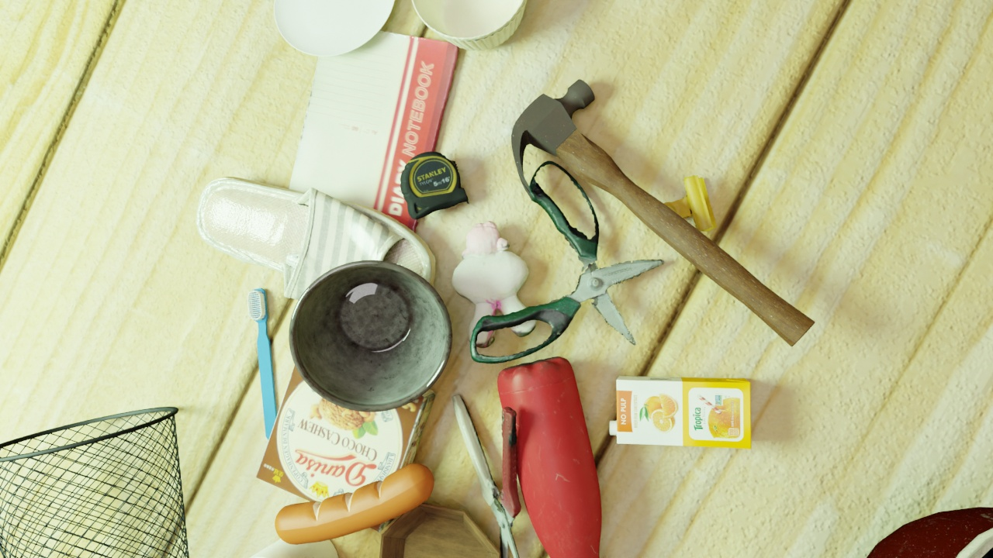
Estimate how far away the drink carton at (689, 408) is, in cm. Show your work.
Edge pixels: (609, 422), (750, 425)
Real size across the view ~ 12.9 cm
Size in pixels = sqrt((750 - 609)**2 + (425 - 422)**2) = 141 px
Focal length ~ 710 px
Distance = focal length * real size / size in pixels = 710 * 12.9 / 141 = 65.0 cm
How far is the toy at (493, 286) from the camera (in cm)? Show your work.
Edge pixels: (480, 223), (525, 335)
Real size across the view ~ 11.9 cm
Size in pixels = sqrt((525 - 480)**2 + (335 - 223)**2) = 121 px
Distance = focal length * real size / size in pixels = 710 * 11.9 / 121 = 69.8 cm
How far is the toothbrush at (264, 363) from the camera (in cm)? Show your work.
Edge pixels: (256, 288), (269, 437)
Real size across the view ~ 16.1 cm
Size in pixels = sqrt((269 - 256)**2 + (437 - 288)**2) = 150 px
Distance = focal length * real size / size in pixels = 710 * 16.1 / 150 = 76.2 cm
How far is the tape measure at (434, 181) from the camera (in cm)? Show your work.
Edge pixels: (420, 153), (440, 209)
Real size across the view ~ 5.9 cm
Size in pixels = sqrt((440 - 420)**2 + (209 - 153)**2) = 59 px
Distance = focal length * real size / size in pixels = 710 * 5.9 / 59 = 71.0 cm
